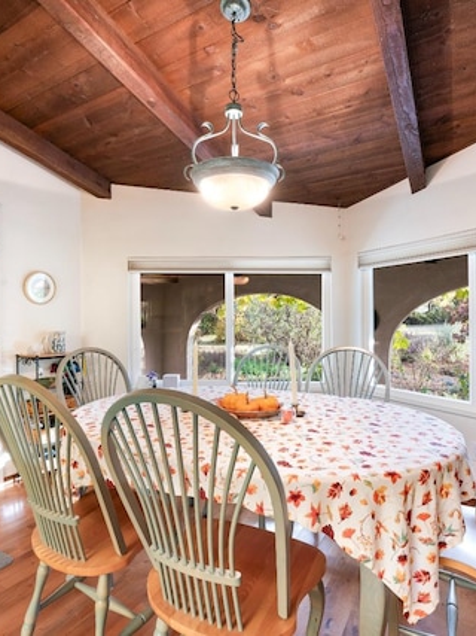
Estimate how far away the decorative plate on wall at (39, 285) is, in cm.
317.2
